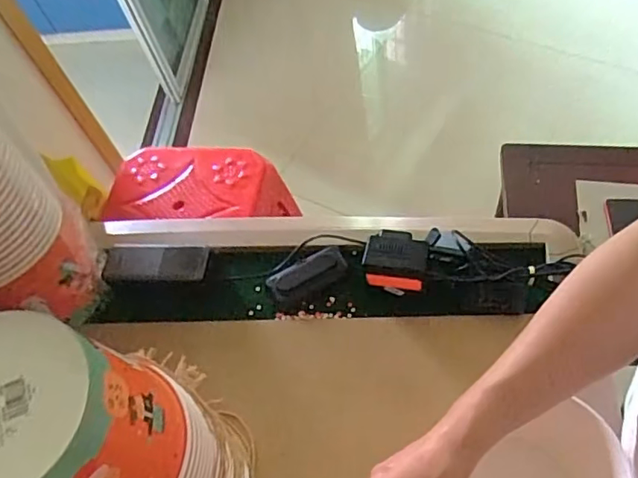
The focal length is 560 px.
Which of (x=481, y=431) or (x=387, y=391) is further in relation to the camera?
(x=387, y=391)

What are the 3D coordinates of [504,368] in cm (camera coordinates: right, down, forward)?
(13.5, 9.5, 39.0)

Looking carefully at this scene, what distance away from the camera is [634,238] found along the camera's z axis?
38.1 cm

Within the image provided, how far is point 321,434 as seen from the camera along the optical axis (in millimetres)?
634

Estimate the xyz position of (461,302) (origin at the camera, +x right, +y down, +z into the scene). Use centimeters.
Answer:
(17.3, 7.7, 65.7)

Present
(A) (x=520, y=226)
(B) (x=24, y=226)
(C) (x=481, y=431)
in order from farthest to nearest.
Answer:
(A) (x=520, y=226)
(B) (x=24, y=226)
(C) (x=481, y=431)

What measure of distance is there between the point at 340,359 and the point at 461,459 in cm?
29.7

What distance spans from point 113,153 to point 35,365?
4.019ft

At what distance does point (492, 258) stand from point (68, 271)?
0.499 meters

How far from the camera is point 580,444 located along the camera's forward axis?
524mm

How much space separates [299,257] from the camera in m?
0.729

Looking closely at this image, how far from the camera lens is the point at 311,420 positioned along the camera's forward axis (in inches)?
25.21

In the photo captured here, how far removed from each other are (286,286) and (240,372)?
124mm

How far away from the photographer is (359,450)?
62.3 centimetres

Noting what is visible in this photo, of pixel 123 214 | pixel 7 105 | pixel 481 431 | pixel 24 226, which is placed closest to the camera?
pixel 481 431

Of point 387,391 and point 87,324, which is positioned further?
point 87,324

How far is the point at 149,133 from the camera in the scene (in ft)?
7.645

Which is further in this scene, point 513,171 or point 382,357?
point 513,171

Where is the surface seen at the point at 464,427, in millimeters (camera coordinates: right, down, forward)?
(103, 134, 381)

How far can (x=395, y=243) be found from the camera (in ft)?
2.171

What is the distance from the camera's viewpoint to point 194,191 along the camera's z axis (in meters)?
1.086

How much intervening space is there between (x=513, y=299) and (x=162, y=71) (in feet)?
6.218

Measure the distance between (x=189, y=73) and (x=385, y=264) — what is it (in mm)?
1943
